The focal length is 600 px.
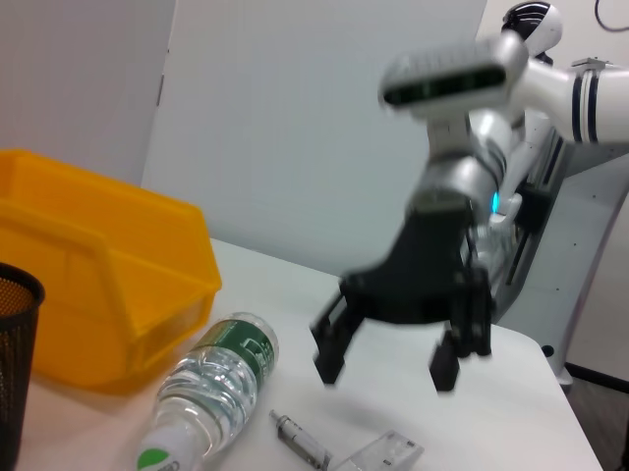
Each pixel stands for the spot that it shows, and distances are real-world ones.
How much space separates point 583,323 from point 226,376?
2.786 m

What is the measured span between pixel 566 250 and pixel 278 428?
5.816 feet

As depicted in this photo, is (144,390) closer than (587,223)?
Yes

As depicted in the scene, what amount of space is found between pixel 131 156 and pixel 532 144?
1.362 m

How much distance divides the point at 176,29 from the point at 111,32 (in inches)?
6.13

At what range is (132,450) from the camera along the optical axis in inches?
14.92

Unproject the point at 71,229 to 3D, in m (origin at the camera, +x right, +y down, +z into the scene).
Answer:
(-0.151, -0.006, 0.386)

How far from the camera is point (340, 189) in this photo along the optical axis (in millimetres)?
847

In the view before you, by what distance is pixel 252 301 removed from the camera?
2.205 ft

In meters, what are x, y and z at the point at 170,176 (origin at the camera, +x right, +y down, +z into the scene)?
(-0.202, -0.091, 0.881)

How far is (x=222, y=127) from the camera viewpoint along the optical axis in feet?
2.800

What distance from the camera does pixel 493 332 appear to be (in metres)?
0.778

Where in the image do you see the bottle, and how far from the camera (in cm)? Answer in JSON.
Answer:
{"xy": [211, 388], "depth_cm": 37.4}

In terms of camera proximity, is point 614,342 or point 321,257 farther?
point 614,342

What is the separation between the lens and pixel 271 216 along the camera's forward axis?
87.1 centimetres

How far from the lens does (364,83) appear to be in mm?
810

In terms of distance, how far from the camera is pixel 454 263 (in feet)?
1.295

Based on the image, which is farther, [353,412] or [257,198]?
[257,198]
